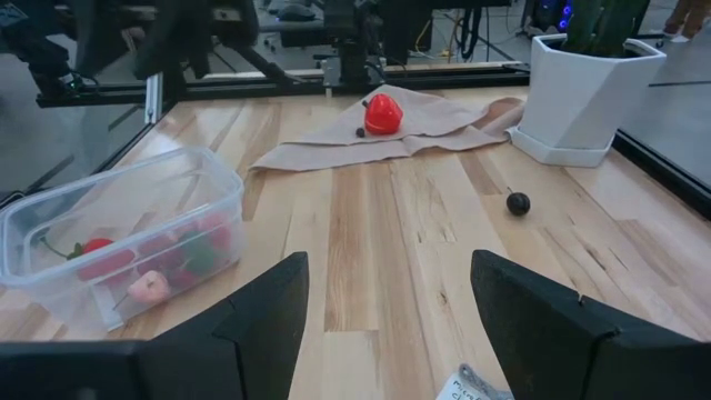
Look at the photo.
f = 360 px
Advance the TCP 14 centimeters along its approach direction: would it remain short of the ball at (517,200)? Return a boolean.
True
Does the ball at (517,200) appear on the left or right relative to the tool tip?
Right
